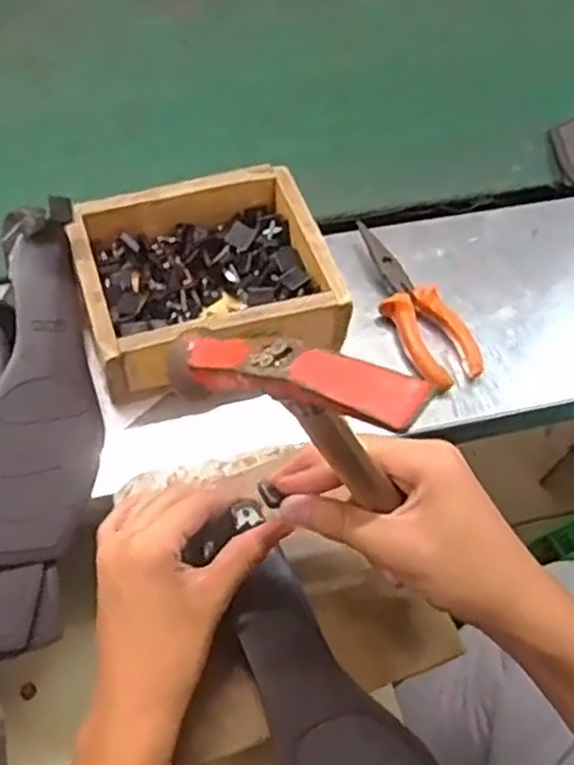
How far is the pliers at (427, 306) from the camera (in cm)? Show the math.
Edge pixels: (357, 227), (454, 383)
True span parallel to the image plane ≈ 14.6 cm
Span in the image = √((454 - 357)² + (383 - 227)²) = 184 px
Focal length ≈ 750 px
Distance from the camera = focal length · true span / span in the image = 750 · 14.6 / 184 = 59.5 cm
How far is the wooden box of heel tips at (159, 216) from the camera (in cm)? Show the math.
Edge pixels: (86, 314), (331, 252)
True span parallel to the image plane ≈ 19.0 cm
Span in the image = √((331 - 86)² + (314 - 252)²) = 253 px
Distance from the camera = focal length · true span / span in the image = 750 · 19.0 / 253 = 56.3 cm
